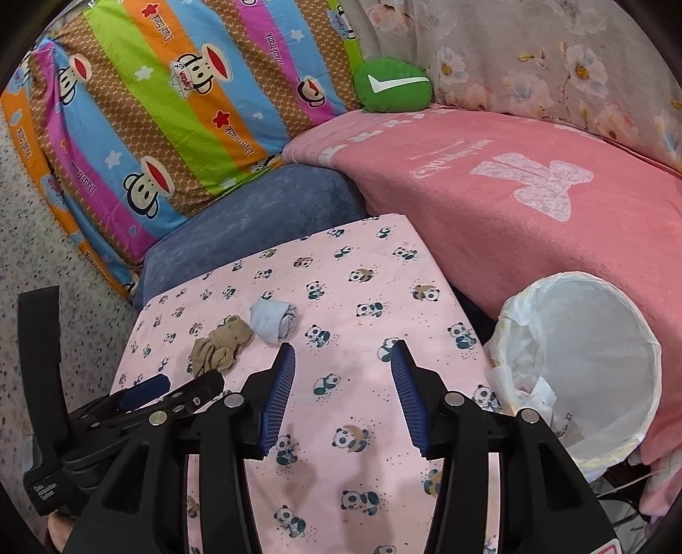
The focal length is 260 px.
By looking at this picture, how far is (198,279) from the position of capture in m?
0.528

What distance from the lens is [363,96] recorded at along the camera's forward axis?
0.962m

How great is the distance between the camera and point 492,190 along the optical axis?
1.199 ft

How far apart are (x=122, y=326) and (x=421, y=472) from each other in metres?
0.954

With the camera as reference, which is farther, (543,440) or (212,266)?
(212,266)

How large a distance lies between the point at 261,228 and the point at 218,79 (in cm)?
59.6

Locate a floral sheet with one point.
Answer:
[554,51]

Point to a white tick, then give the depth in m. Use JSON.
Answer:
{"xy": [392, 85], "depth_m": 0.879}

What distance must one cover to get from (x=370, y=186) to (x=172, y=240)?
2.202 feet

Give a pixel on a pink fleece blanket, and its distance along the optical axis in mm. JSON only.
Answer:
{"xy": [533, 205], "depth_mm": 314}

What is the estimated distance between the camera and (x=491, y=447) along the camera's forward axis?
64 millimetres

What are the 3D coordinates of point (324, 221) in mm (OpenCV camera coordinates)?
(-54, -189, 752)

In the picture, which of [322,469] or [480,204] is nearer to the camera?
[322,469]

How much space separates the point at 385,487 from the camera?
0.599 feet

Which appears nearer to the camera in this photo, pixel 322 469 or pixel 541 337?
pixel 322 469

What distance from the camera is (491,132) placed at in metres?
0.562

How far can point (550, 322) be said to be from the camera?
295mm

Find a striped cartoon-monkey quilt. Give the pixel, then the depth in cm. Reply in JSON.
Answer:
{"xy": [179, 94], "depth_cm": 57.3}

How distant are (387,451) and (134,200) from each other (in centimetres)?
99.9

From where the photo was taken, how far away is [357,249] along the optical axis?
16.80 inches

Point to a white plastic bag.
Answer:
(597, 341)

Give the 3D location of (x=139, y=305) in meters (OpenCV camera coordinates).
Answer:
(-0.758, 0.068, 0.772)

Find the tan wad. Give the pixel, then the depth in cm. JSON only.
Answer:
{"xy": [220, 347], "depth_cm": 31.5}
